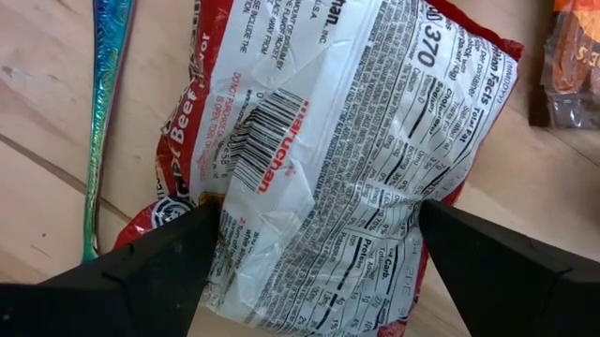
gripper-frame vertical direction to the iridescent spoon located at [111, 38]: Up.
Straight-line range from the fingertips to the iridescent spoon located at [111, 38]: 10.6 centimetres.
